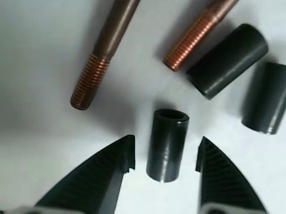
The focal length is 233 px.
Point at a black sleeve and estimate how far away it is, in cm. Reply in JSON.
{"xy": [167, 151], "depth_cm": 11.5}
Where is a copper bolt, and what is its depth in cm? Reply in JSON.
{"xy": [205, 27], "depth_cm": 10.4}
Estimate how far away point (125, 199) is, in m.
0.139
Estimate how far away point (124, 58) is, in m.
0.112
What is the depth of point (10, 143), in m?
0.119
